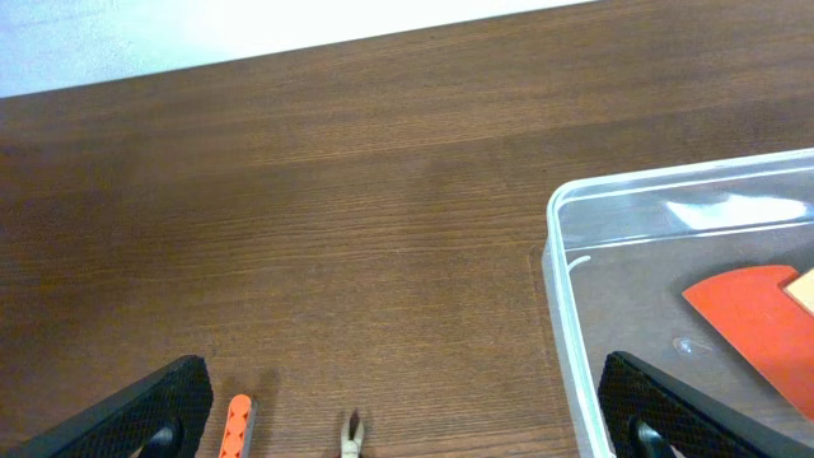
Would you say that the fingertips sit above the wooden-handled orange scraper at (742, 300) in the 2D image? no
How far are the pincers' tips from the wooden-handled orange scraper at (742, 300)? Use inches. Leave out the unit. 12.1
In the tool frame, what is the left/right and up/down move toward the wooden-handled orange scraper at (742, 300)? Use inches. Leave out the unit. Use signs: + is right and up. [9.4, -4.0]
